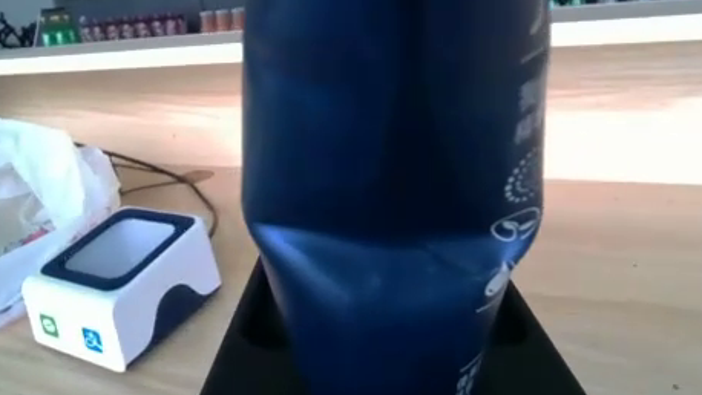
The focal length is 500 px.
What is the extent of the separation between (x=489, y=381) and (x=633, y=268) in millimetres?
380

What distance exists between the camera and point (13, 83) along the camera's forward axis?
76.5 cm

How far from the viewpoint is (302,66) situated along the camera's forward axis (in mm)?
50

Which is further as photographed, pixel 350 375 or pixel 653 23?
pixel 653 23

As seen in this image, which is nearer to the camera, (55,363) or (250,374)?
(250,374)

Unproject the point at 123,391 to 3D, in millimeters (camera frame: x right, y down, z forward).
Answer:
(-150, 128, 321)

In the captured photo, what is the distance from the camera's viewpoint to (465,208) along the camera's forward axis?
5.4 cm

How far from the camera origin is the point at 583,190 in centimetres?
52.2

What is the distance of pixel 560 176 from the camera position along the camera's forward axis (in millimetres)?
549

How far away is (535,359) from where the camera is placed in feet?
0.257

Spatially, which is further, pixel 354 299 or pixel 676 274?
pixel 676 274

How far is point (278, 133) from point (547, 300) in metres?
0.360

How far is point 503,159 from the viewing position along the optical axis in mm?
54

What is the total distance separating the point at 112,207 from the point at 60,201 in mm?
66

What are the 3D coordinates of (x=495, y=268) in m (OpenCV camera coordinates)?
(0.016, 0.008, 0.058)

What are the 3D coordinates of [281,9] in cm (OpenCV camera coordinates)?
(-0.7, -1.9, 5.0)

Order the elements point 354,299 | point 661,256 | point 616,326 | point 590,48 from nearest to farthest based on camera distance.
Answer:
point 354,299 → point 616,326 → point 661,256 → point 590,48

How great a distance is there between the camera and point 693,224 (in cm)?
44.6

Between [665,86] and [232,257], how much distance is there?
43.4cm

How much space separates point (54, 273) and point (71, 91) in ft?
1.598

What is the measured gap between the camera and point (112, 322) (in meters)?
0.312

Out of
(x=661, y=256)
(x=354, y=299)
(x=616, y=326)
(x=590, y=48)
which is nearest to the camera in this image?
(x=354, y=299)

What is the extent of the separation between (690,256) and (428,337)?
43.3cm
